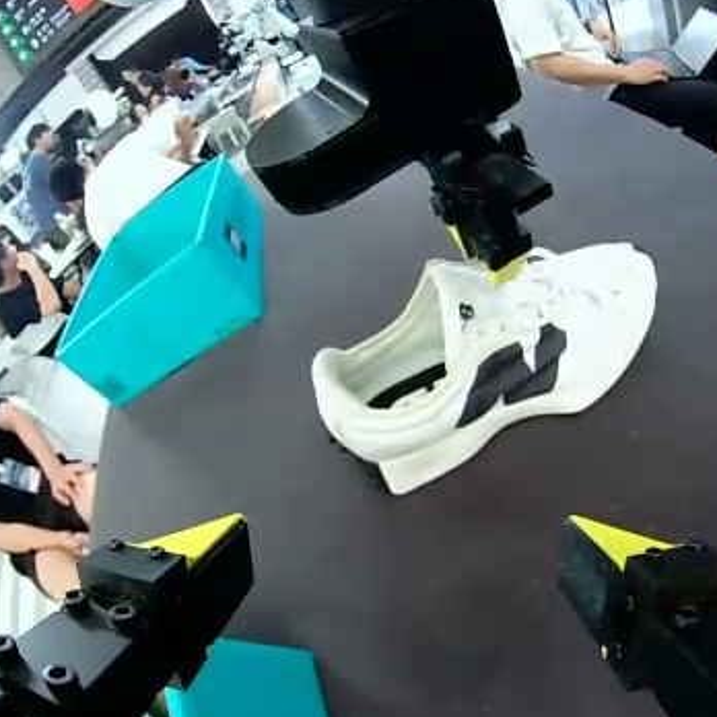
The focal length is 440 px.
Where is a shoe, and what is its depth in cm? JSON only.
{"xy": [483, 357], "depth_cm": 27.6}
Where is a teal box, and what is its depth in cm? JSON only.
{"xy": [176, 285], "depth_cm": 47.6}
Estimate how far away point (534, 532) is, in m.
0.278
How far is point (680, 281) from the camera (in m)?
0.347
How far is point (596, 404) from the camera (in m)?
0.315
